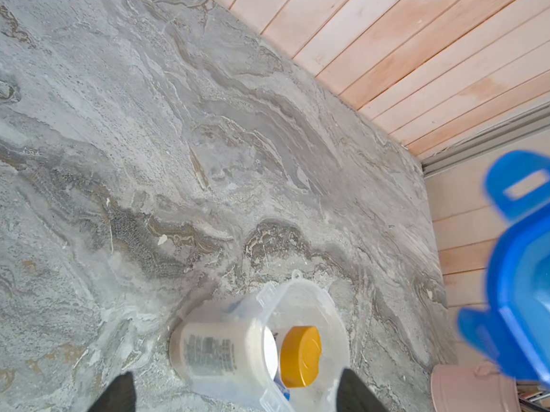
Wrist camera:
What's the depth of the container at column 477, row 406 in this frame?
45.4cm
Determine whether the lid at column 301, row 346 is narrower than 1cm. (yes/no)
No
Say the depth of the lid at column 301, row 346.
20.4cm
